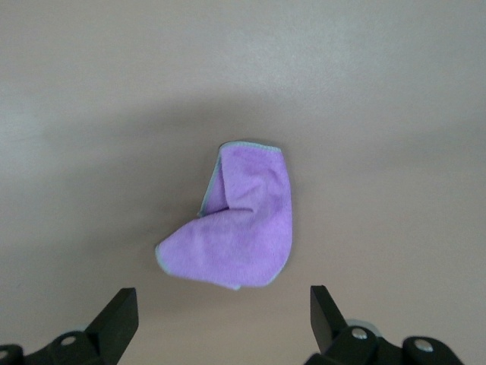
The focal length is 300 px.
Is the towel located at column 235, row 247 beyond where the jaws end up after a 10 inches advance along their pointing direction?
no

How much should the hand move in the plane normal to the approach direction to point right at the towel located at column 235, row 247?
0.1 inches to the right, 1.5 inches down

